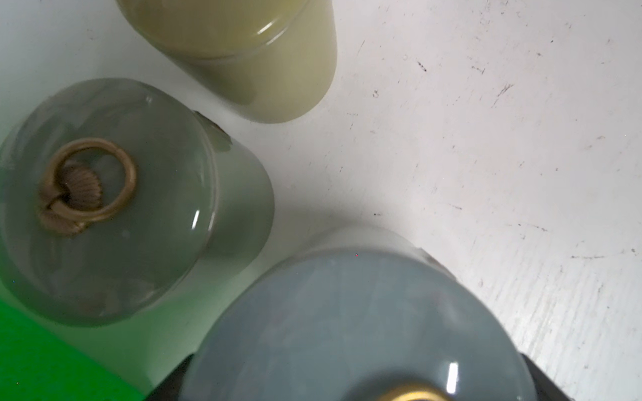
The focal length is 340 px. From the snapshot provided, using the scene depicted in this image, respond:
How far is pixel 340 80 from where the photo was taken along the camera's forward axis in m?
0.200

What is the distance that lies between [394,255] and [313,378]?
1.11 inches

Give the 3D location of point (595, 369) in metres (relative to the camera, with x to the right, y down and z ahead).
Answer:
(0.145, 0.084, 0.170)

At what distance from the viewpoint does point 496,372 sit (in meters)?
0.069

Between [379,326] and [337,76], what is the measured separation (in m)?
0.161

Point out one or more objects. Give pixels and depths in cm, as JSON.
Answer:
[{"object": "olive canister", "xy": [219, 3], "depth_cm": 11.4}, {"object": "grey-green canister", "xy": [104, 205], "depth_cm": 11.0}, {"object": "tea canister", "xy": [324, 308], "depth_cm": 7.2}]

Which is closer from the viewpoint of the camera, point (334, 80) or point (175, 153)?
point (175, 153)

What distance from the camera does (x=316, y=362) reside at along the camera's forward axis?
0.070m

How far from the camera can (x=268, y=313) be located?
74 mm

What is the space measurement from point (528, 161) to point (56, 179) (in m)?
0.210

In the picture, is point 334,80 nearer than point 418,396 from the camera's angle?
No

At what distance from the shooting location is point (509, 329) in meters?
0.177

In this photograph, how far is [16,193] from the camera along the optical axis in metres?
0.117

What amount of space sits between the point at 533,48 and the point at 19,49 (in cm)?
32.2

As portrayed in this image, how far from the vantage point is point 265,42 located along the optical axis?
120mm

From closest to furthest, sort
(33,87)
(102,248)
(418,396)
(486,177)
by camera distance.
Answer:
(418,396), (102,248), (486,177), (33,87)

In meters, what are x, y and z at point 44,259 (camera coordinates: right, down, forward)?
(-0.084, 0.016, 0.114)

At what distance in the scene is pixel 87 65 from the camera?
0.224m
